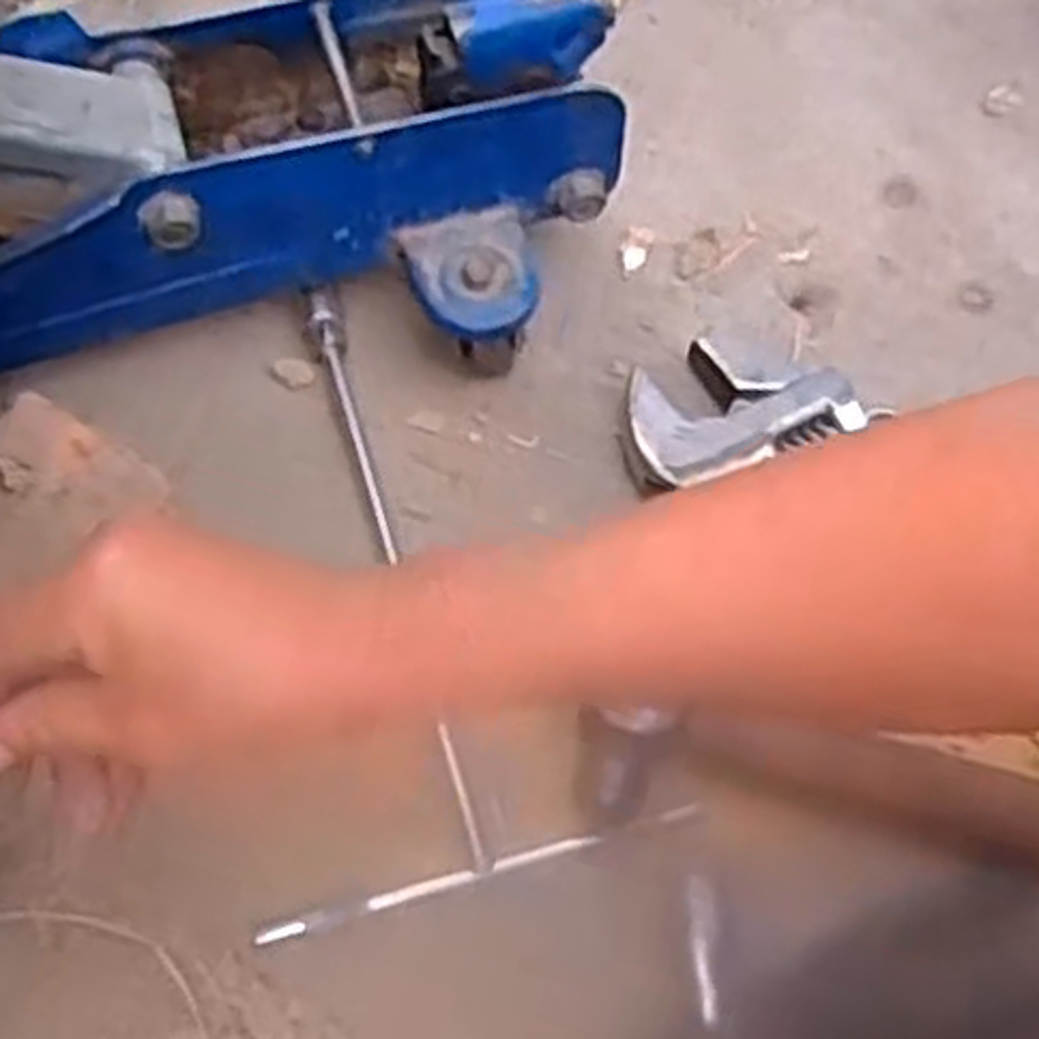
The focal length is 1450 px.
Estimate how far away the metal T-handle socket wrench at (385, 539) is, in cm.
61.4
